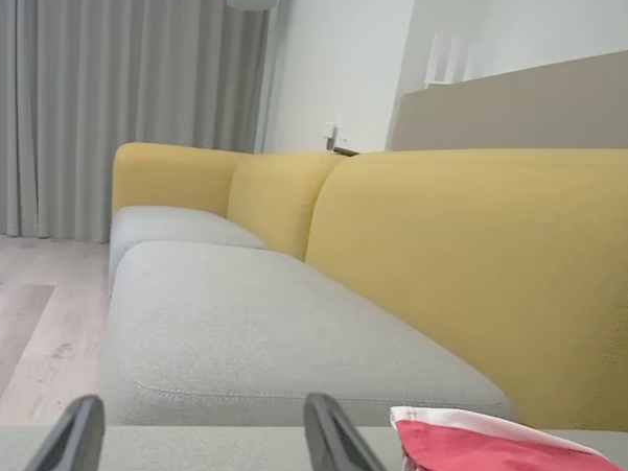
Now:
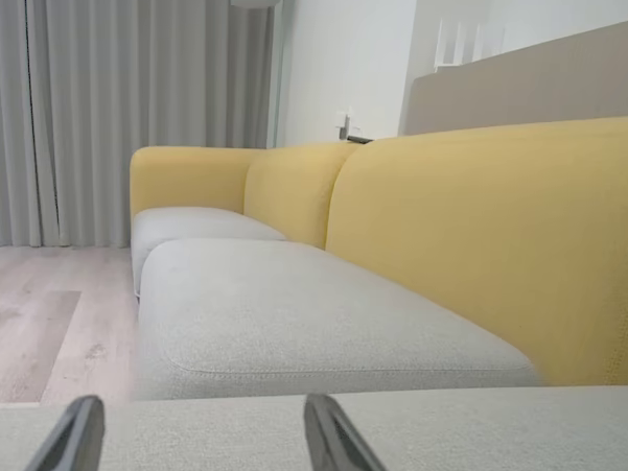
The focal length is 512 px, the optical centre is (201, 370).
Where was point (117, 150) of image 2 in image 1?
[102, 143]
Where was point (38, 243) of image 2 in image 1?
[15, 233]
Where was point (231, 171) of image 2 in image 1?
[216, 174]
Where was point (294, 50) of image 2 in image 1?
[287, 56]
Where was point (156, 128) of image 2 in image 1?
[143, 124]
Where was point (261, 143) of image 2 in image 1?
[249, 147]
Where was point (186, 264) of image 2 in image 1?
[159, 269]
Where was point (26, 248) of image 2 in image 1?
[3, 236]
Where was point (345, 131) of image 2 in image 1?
[332, 141]
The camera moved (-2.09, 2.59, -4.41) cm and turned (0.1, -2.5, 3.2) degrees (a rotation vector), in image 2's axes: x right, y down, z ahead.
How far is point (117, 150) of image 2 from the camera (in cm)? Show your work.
Same point in image 1: (102, 143)
Lens distortion: small
Without the rotation = (102, 143) rotated by (-0.1, 2.5, -3.2) degrees = (113, 151)
Shift in x = 113 − 117 = -4 px, too small to triangulate
Depth by eye ≈ 345.9 cm
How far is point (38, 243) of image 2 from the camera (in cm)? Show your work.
Same point in image 1: (15, 233)
Lens distortion: small
Without the rotation = (15, 233) rotated by (-0.1, 2.5, -3.2) degrees = (33, 246)
Shift in x = 33 − 38 = -5 px, too small to triangulate
Depth by eye ≈ 358.8 cm
